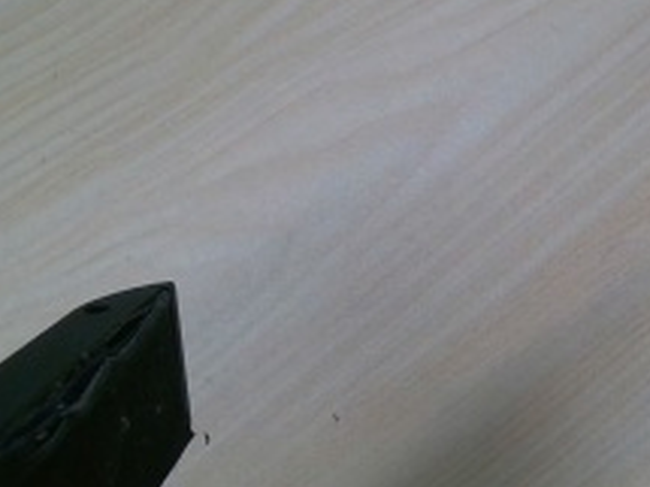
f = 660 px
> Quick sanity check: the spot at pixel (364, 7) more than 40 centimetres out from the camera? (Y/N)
N
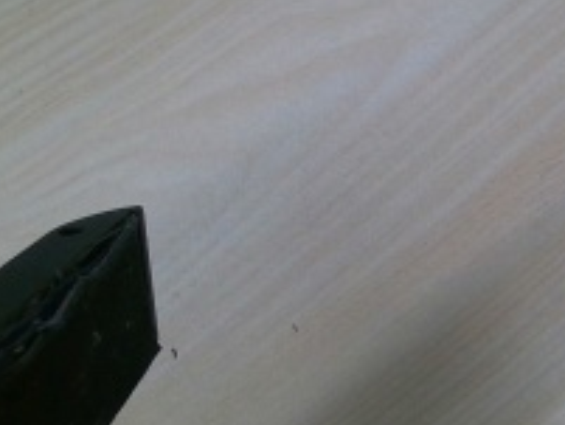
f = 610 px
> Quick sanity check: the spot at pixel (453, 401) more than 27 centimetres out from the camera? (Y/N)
N
